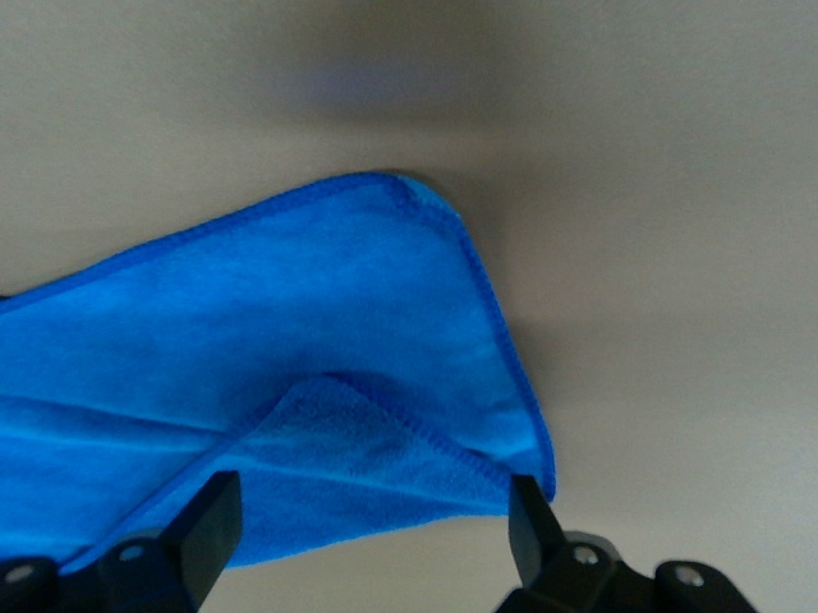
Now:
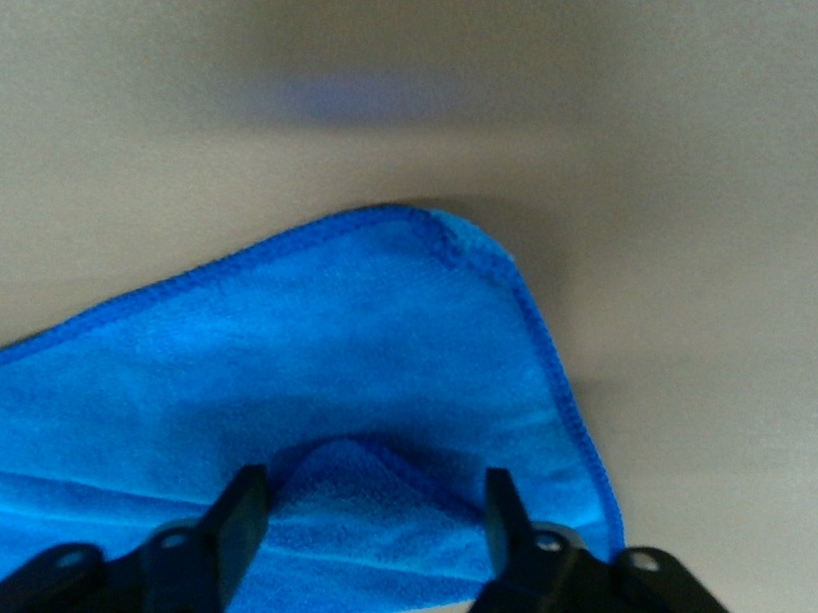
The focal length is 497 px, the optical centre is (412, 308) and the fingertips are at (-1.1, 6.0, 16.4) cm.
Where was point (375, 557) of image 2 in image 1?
[347, 471]
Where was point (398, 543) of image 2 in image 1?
[367, 457]
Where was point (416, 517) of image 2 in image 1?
[382, 433]
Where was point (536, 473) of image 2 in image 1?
[481, 403]
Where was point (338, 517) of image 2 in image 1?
[317, 438]
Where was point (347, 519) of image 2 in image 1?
[324, 439]
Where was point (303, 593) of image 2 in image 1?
[283, 520]
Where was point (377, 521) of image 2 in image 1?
[351, 437]
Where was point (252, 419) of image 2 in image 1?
[248, 352]
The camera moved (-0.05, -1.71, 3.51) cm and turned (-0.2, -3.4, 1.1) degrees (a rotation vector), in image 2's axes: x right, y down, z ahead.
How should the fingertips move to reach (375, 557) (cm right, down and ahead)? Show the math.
Same point in image 1: (347, 471)
Lens distortion: small
Corrected for the turn = (347, 471) rotated by (0.2, 3.4, -1.1) degrees = (380, 469)
Disparity in y = 469 - 557 = -88 px
Pixels from centre = 469 - 308 = 161 px
Depth = (focal length · move down - pixels from centre · move ahead) / disparity = (497 · (-1.71) - 161 · 3.51) / (-88) = (-849.87 - 565.11) / (-88) = -1414.98 / (-88) = 16.1 cm
Right of the camera = (x - centre x) · depth / focal length = (375 - 412) · 16.1 / 497 = -1.2 cm
Down from the camera = (y - centre y) · depth / focal length = (557 - 308) · 16.1 / 497 = 8.1 cm
From the fingertips = (right, down, depth) - fingertips = (-1.2, 8.1, 16.1) - (-1.1, 6.0, 16.4) = (-0.1, 2.1, -0.3) cm
Is that point where the fingertips would close? no
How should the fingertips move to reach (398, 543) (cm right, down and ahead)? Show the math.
Same point in image 1: (367, 457)
Lens distortion: small
Corrected for the turn = (367, 457) rotated by (0.2, 3.4, -1.1) degrees = (399, 455)
Disparity in y = 455 - 543 = -88 px
Pixels from centre = 455 - 308 = 147 px
Depth = (focal length · move down - pixels from centre · move ahead) / disparity = (497 · (-1.71) - 147 · 3.51) / (-88) = (-849.87 - 515.97) / (-88) = -1365.84 / (-88) = 15.5 cm
Right of the camera = (x - centre x) · depth / focal length = (398 - 412) · 15.5 / 497 = -0.4 cm
Down from the camera = (y - centre y) · depth / focal length = (543 - 308) · 15.5 / 497 = 7.3 cm
From the fingertips = (right, down, depth) - fingertips = (-0.4, 7.3, 15.5) - (-1.1, 6.0, 16.4) = (0.7, 1.3, -0.9) cm
Is that point where the fingertips would close? maybe
